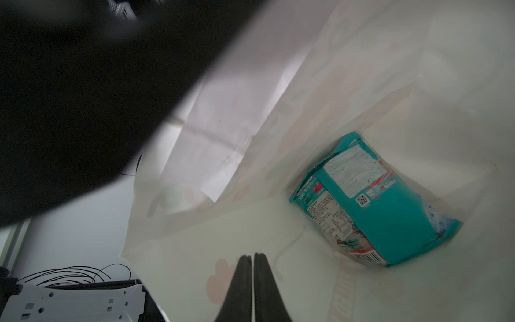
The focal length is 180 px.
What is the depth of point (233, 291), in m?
0.068
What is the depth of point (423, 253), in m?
0.187
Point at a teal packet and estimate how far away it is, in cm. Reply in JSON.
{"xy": [378, 222], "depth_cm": 19.6}
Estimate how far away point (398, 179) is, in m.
0.207
